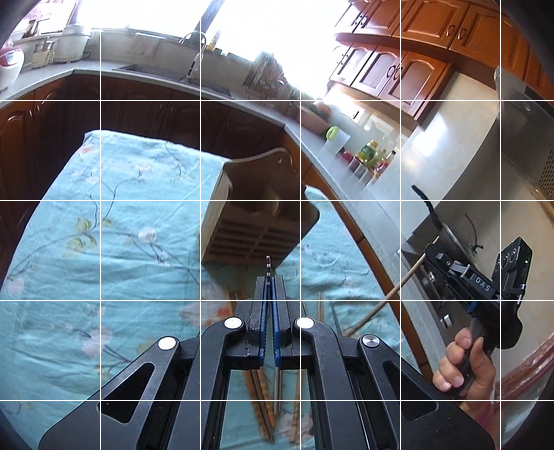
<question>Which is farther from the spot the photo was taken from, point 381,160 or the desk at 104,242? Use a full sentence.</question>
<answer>As for point 381,160 and the desk at 104,242, the farther away is point 381,160.</answer>
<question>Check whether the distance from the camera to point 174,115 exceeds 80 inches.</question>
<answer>no</answer>
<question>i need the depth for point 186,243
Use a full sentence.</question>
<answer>The distance from the camera to point 186,243 is 12.7 inches.</answer>
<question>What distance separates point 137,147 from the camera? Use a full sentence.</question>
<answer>The range from the camera to point 137,147 is 16.7 inches.</answer>
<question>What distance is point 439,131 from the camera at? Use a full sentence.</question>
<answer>The distance from the camera to point 439,131 comes out to 25.6 inches.</answer>
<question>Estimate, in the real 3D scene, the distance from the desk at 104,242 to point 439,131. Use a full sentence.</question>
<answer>distance from the desk at 104,242 to point 439,131 is roughly 46.4 inches</answer>
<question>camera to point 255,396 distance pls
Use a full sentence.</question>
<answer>Point 255,396 appears at a camera distance of 7.9 inches.</answer>
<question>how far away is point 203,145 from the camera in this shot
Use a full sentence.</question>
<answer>From where the picture was taken, point 203,145 is about 47.3 inches away.</answer>
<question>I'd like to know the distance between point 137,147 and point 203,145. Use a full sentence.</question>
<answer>A string stretched from point 137,147 to point 203,145 would measure 32.9 inches.</answer>
